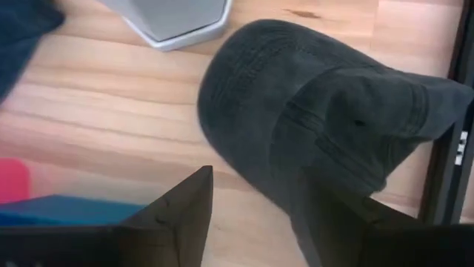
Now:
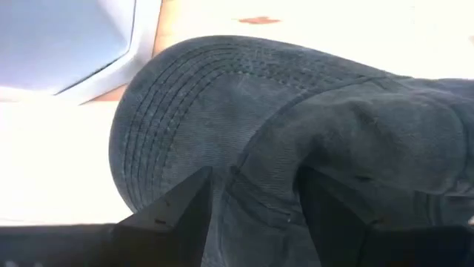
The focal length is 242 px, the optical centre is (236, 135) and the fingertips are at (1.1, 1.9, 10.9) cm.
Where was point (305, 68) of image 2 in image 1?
[335, 53]
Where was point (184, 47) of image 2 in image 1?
[260, 25]
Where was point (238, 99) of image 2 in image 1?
[294, 64]
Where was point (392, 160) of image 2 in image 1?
[380, 108]
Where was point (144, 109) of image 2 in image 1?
[235, 60]
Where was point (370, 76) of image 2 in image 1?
[371, 64]
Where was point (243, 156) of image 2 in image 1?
[296, 97]
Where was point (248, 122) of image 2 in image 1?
[300, 78]
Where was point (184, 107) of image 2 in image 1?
[260, 64]
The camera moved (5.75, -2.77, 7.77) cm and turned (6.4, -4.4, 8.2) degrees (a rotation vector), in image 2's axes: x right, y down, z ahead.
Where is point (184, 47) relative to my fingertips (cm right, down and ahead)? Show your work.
Match in image 1: (260, 25)
Lens distortion: small
With the camera's turn undone = (260, 25) rotated by (-6.4, 4.4, -8.2) degrees = (264, 52)
Shift in x = 264 − 184 = 80 px
Pixels from centre = 264 − 236 = 28 px
Depth = (focal length × move right − pixels from centre × move ahead) / shift = (242 × 5.75 − 28 × 7.77) / 80 = (1391.5 − 217.56) / 80 = 1173.94 / 80 = 14.7 cm
Right of the camera = (x − centre x) × depth / focal length = (184 − 236) × 14.7 / 242 = -3.2 cm
Down from the camera = (y − centre y) × depth / focal length = (47 − 135) × 14.7 / 242 = -5.3 cm
From the fingertips = (right, down, depth) − fingertips = (-3.2, -5.3, 14.7) − (1.1, 1.9, 10.9) = (-4.3, -7.2, 3.8) cm
Would closing now pinch that exact spot? no
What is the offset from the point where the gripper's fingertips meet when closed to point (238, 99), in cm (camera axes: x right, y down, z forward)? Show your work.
Match in image 1: (294, 64)
Lens distortion: small
With the camera's turn undone = (294, 64) rotated by (-6.4, 4.4, -8.2) degrees = (303, 83)
Shift in x = 303 − 238 = 65 px
Pixels from centre = 303 − 236 = 67 px
Depth = (focal length × move right − pixels from centre × move ahead) / shift = (242 × 5.75 − 67 × 7.77) / 65 = (1391.5 − 520.59) / 65 = 870.91 / 65 = 13.4 cm
Right of the camera = (x − centre x) × depth / focal length = (238 − 236) × 13.4 / 242 = 0.1 cm
Down from the camera = (y − centre y) × depth / focal length = (99 − 135) × 13.4 / 242 = -2.0 cm
From the fingertips = (right, down, depth) − fingertips = (0.1, -2.0, 13.4) − (1.1, 1.9, 10.9) = (-1.0, -3.9, 2.5) cm
Would closing now pinch that exact spot? no
